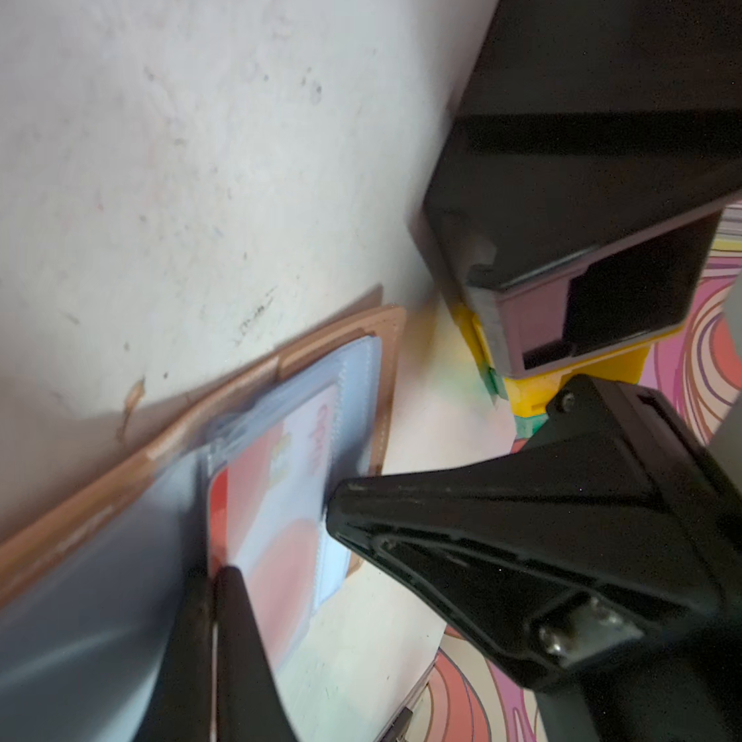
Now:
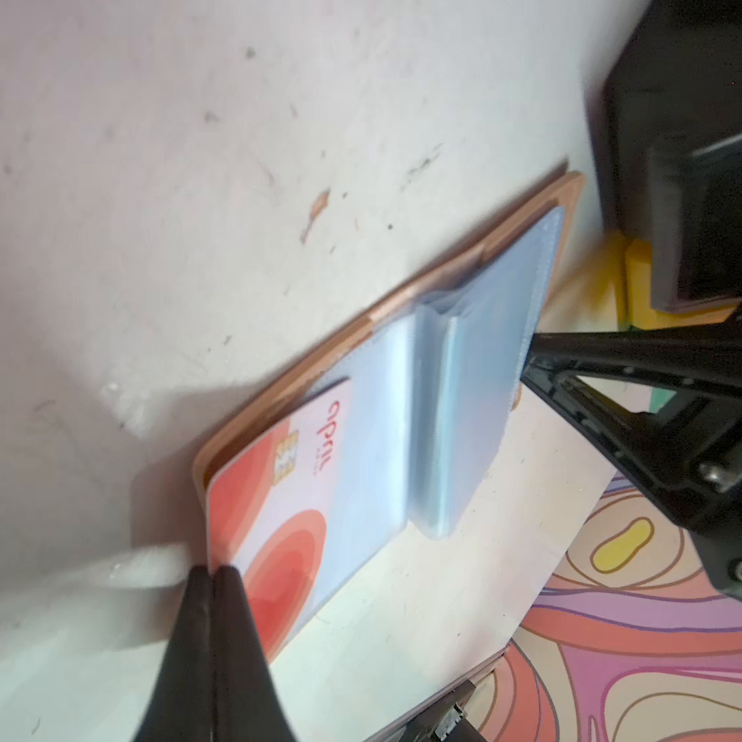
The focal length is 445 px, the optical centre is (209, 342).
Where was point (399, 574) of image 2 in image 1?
[315, 667]
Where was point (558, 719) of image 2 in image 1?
[488, 719]
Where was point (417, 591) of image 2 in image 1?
[338, 669]
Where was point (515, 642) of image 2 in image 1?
[442, 651]
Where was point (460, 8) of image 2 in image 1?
[266, 165]
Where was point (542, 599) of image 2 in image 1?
hidden
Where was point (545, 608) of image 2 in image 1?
hidden
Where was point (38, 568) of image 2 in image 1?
out of view
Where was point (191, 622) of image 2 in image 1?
on the gripper
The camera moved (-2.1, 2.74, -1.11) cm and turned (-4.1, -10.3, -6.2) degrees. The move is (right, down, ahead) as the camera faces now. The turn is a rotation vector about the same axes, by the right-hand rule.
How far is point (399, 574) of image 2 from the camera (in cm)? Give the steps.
Match in image 1: (315, 667)
Lens distortion: small, but non-square pixels can throw off triangulation
Depth ≈ 21.6 cm
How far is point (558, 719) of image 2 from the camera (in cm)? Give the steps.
Match in image 1: (488, 719)
Lens distortion: small, but non-square pixels can throw off triangulation
Depth ≈ 62.7 cm
